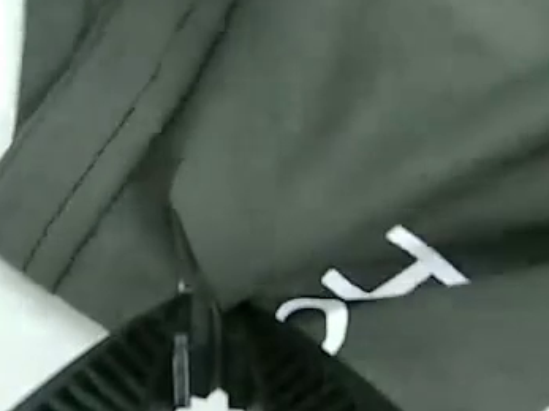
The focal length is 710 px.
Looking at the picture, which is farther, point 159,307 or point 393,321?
point 393,321

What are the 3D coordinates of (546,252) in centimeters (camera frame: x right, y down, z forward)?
(5.5, 0.9, 14.8)

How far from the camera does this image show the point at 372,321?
0.486ft

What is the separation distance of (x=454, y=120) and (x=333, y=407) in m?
0.065

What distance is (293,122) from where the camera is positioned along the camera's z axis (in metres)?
0.138

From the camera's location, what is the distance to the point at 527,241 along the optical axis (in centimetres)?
14.5

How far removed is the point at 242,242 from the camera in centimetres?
14.0

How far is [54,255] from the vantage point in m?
0.144

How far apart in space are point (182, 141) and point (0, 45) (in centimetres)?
4.1

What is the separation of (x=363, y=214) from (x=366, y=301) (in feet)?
0.063

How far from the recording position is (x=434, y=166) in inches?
5.45

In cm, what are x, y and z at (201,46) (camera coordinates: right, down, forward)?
(-1.4, -3.1, 13.7)

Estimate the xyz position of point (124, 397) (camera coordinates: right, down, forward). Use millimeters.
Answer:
(-21, 27, 99)

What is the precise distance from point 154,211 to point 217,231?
1.4 centimetres

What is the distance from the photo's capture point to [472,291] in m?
0.146

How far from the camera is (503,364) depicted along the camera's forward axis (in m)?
0.147

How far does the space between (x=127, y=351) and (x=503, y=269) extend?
0.079 m

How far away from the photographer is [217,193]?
0.456 feet

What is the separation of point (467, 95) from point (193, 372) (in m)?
0.072
